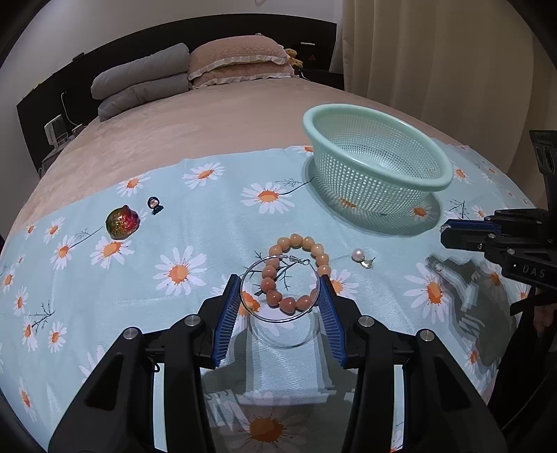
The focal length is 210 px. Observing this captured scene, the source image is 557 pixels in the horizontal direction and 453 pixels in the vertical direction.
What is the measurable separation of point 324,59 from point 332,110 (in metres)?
1.861

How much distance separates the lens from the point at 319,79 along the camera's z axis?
1.465m

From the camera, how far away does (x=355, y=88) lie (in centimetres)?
138.2

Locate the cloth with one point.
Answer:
(194, 223)

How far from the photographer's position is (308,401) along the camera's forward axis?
0.355ft

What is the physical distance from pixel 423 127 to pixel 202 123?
27.93 inches

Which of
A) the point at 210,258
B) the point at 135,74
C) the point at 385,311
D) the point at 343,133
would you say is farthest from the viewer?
the point at 135,74

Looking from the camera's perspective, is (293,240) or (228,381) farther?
(293,240)

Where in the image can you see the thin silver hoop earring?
(280,288)

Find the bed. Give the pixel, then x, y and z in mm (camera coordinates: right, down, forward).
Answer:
(174,132), at (-238, -217, 423)

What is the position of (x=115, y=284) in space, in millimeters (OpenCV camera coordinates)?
(-162, 57, 164)

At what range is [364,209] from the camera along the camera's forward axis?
24.8 cm

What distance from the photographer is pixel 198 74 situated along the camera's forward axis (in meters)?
1.018

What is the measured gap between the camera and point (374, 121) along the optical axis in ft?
1.002

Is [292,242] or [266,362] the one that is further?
[292,242]

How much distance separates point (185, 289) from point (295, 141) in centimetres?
31.2

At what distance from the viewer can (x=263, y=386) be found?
11.5cm

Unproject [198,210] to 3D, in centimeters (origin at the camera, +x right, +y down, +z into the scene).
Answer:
(-8.8, -1.9, 23.0)

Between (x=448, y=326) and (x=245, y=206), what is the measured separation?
24.8 centimetres

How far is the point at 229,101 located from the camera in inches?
24.82
